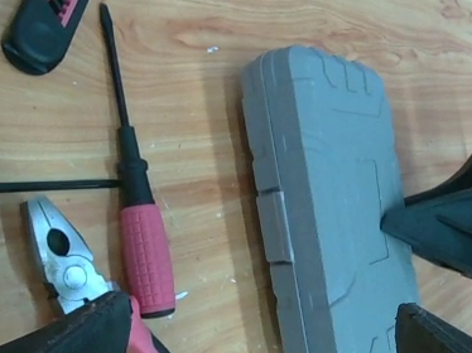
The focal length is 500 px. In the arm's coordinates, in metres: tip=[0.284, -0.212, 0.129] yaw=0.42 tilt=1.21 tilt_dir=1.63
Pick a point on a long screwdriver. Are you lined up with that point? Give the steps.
Long screwdriver: pixel (147, 255)
Going straight down, the gripper lands at: (92, 317)
Offset right in the picture ≈ 0.015 m
Offset up in the picture ≈ 0.031 m
Picture right, in the arm's axes = (cos(yaw), sin(yaw)) = (cos(0.42), sin(0.42)) = (0.913, 0.408)
Picture up, in the arm's axes = (-sin(yaw), cos(yaw)) = (-0.408, 0.913)
Move = offset right * picture right + offset up * picture up = 0.015 * (0.913, 0.408) + 0.031 * (-0.408, 0.913) = (0.001, 0.034) m
New position = tip + move = (0.284, -0.212) + (0.001, 0.034) = (0.285, -0.178) m
Distance to move = sqrt(0.001^2 + 0.034^2) = 0.034 m
Lined up (within 0.02 m)? 0.034 >= 0.02, so no
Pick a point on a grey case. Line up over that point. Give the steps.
Grey case: pixel (318, 116)
Going straight down, the gripper lands at: (92, 317)
Offset right in the picture ≈ 0.100 m
Offset up in the picture ≈ 0.120 m
Picture right, in the arm's axes = (cos(yaw), sin(yaw)) = (cos(0.42), sin(0.42)) = (0.913, 0.408)
Picture up, in the arm's axes = (-sin(yaw), cos(yaw)) = (-0.408, 0.913)
Move = offset right * picture right + offset up * picture up = 0.100 * (0.913, 0.408) + 0.120 * (-0.408, 0.913) = (0.042, 0.150) m
New position = tip + move = (0.284, -0.212) + (0.042, 0.150) = (0.326, -0.062) m
Distance to move = sqrt(0.042^2 + 0.150^2) = 0.156 m
Lined up to begin with (within 0.02 m)? 0.156 >= 0.02, so no
